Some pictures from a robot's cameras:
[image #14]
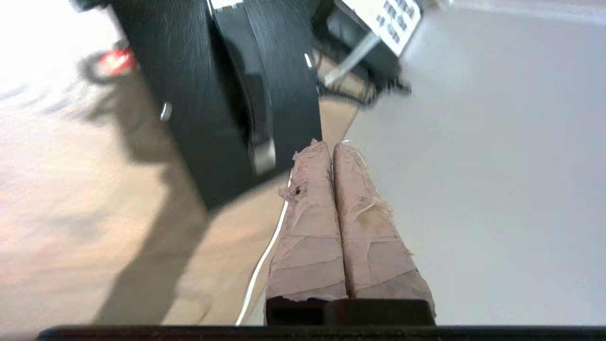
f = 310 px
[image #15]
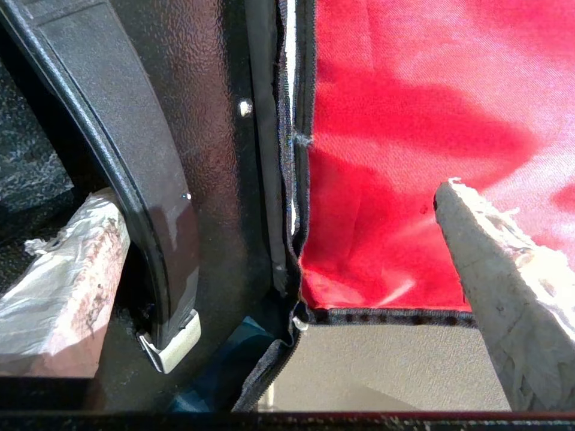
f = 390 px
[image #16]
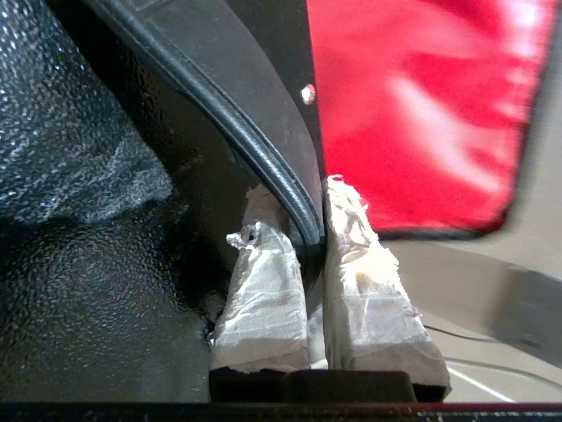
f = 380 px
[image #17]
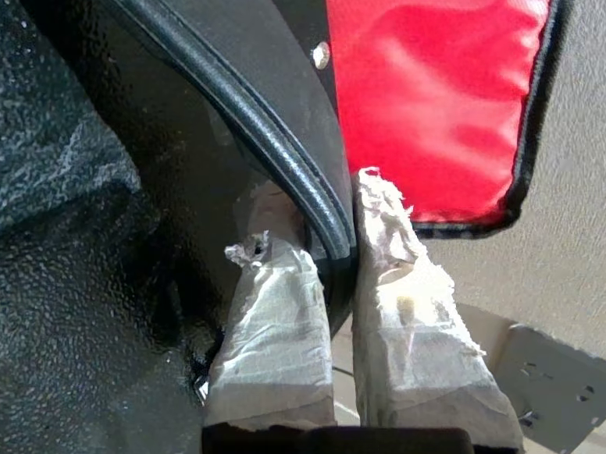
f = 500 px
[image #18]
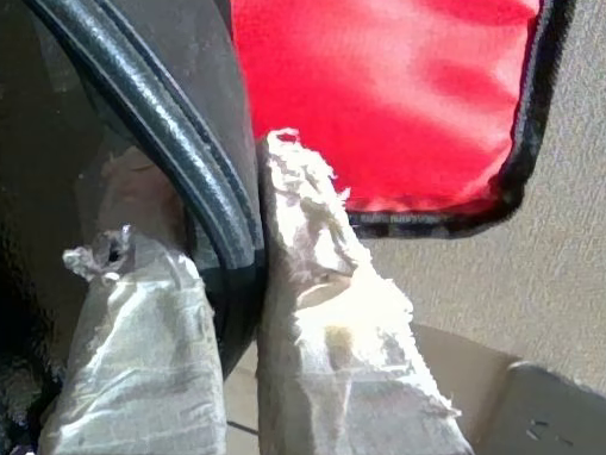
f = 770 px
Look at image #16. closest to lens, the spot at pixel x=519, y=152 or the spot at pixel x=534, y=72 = spot at pixel x=534, y=72
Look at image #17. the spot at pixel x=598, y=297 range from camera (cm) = 33.3
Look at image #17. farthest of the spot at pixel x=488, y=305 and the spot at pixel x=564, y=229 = spot at pixel x=488, y=305
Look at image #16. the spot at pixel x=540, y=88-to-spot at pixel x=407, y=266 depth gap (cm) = 21.3
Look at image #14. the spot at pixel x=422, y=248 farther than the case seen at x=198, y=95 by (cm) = 19.2
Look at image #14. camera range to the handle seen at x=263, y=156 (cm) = 35.1
